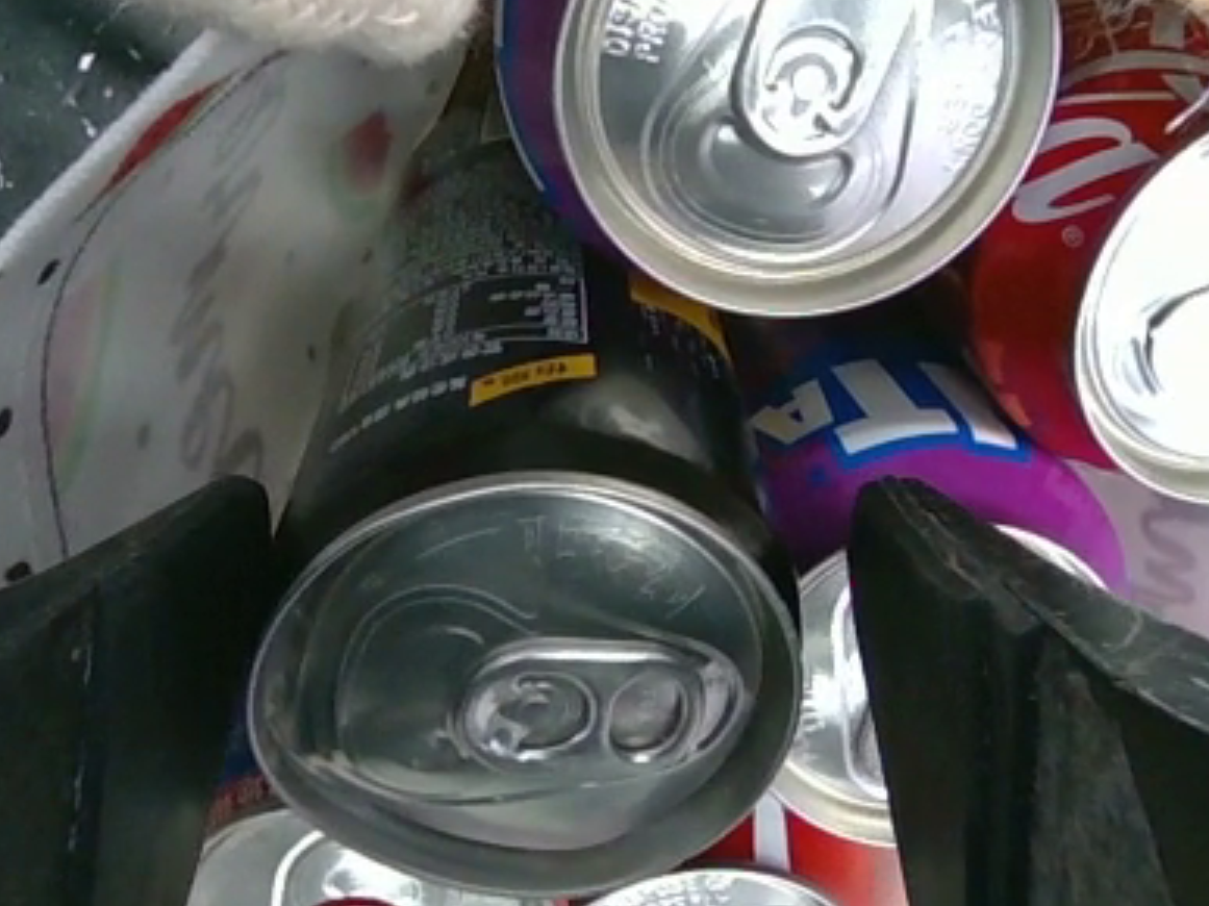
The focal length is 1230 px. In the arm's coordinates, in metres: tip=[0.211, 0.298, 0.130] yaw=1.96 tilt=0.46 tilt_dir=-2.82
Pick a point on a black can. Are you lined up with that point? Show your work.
Black can: pixel (523, 691)
Where the gripper would land: (560, 499)
Error right in the image ≈ -0.004 m
Error up in the image ≈ -0.003 m
Image right, in the arm's axes = (cos(yaw), sin(yaw)) = (cos(1.96), sin(1.96)) = (-0.379, 0.925)
Image up, in the arm's axes = (-sin(yaw), cos(yaw)) = (-0.925, -0.379)
Move = error right · image right + error up · image up = -0.004 · (-0.379, 0.925) + (-0.003) · (-0.925, -0.379) = (0.004, -0.003) m
New position = tip + move = (0.211, 0.298) + (0.004, -0.003) = (0.215, 0.295) m
Distance to move = √(0.004² + (-0.003)²) = 0.005 m
Lined up (within 0.02 m)? 0.005 < 0.02, so yes
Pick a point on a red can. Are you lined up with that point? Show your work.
Red can: pixel (1148, 76)
Where the gripper would land: (560, 499)
Error right in the image ≈ 0.070 m
Error up in the image ≈ 0.049 m
Image right, in the arm's axes = (cos(yaw), sin(yaw)) = (cos(1.96), sin(1.96)) = (-0.379, 0.925)
Image up, in the arm's axes = (-sin(yaw), cos(yaw)) = (-0.925, -0.379)
Move = error right · image right + error up · image up = 0.070 · (-0.379, 0.925) + 0.049 · (-0.925, -0.379) = (-0.072, 0.046) m
New position = tip + move = (0.211, 0.298) + (-0.072, 0.046) = (0.139, 0.344) m
Distance to move = √((-0.072)² + 0.046²) = 0.085 m
Lined up (within 0.02 m)? 0.085 ≥ 0.02, so no
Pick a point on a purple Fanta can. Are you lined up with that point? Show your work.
Purple Fanta can: pixel (857, 398)
Where the gripper would land: (560, 499)
Error right in the image ≈ 0.043 m
Error up in the image ≈ 0.000 m
Image right, in the arm's axes = (cos(yaw), sin(yaw)) = (cos(1.96), sin(1.96)) = (-0.379, 0.925)
Image up, in the arm's axes = (-sin(yaw), cos(yaw)) = (-0.925, -0.379)
Move = error right · image right + error up · image up = 0.043 · (-0.379, 0.925) + 0.000 · (-0.925, -0.379) = (-0.016, 0.040) m
New position = tip + move = (0.211, 0.298) + (-0.016, 0.040) = (0.195, 0.338) m
Distance to move = √((-0.016)² + 0.040²) = 0.043 m
Lined up (within 0.02 m)? 0.043 ≥ 0.02, so no
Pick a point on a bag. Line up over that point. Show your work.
Bag: pixel (129, 351)
Where the gripper would land: (560, 499)
Error right in the image ≈ -0.054 m
Error up in the image ≈ 0.013 m
Image right, in the arm's axes = (cos(yaw), sin(yaw)) = (cos(1.96), sin(1.96)) = (-0.379, 0.925)
Image up, in the arm's axes = (-sin(yaw), cos(yaw)) = (-0.925, -0.379)
Move = error right · image right + error up · image up = -0.054 · (-0.379, 0.925) + 0.013 · (-0.925, -0.379) = (0.008, -0.055) m
New position = tip + move = (0.211, 0.298) + (0.008, -0.055) = (0.219, 0.243) m
Distance to move = √(0.008² + (-0.055)²) = 0.056 m
Lined up before the move (within 0.02 m)? 0.056 ≥ 0.02, so no
